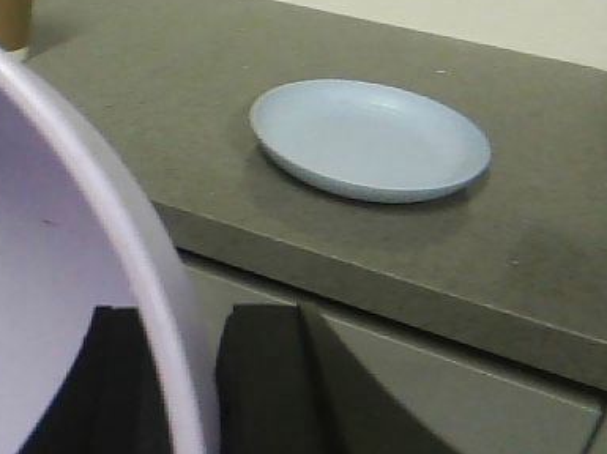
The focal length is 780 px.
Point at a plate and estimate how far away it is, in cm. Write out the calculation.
Position in the image: (366, 141)
Opposite edges: (250, 122), (488, 161)
Apparent span = sqrt((488 - 250)**2 + (161 - 122)**2) = 241 px
Actual span ~ 21.9 cm
Distance from the camera = focal length * actual span / apparent span = 780 * 21.9 / 241 = 70.9 cm
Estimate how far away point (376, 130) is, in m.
0.79
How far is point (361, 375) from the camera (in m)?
0.09
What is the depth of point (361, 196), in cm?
66.6
